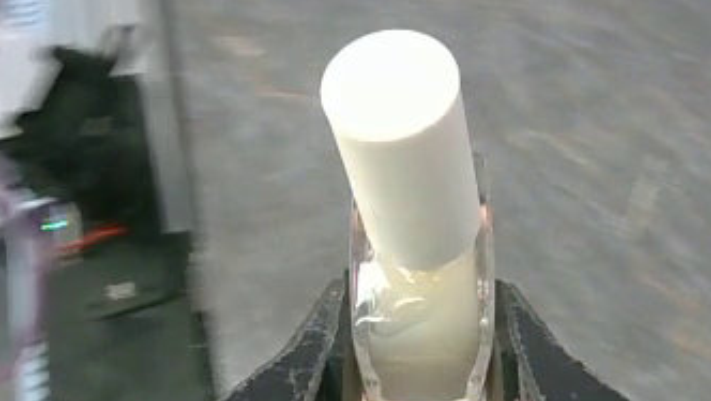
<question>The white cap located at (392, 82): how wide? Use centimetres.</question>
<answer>about 1.5 cm</answer>
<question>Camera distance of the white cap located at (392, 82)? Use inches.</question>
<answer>about 3.7 in</answer>
